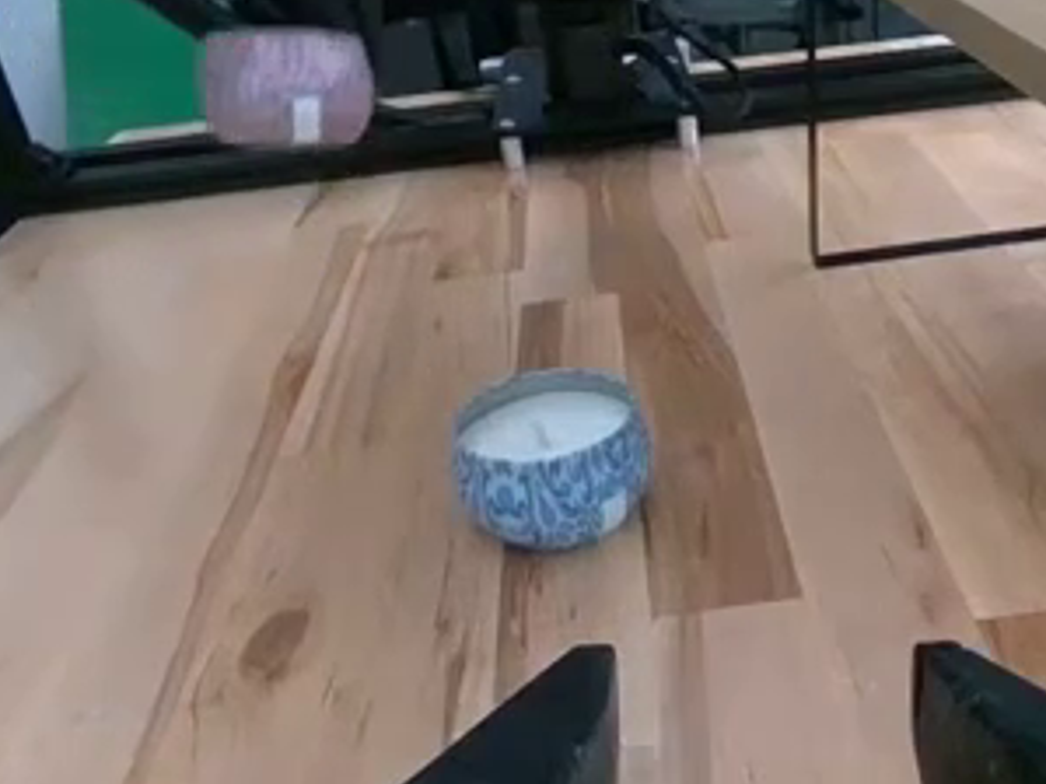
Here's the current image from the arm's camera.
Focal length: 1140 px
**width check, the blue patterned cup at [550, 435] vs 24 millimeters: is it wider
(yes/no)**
yes

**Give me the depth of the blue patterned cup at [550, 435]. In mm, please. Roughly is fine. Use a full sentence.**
Along the camera's viewing axis, the blue patterned cup at [550, 435] is 358 millimeters out.

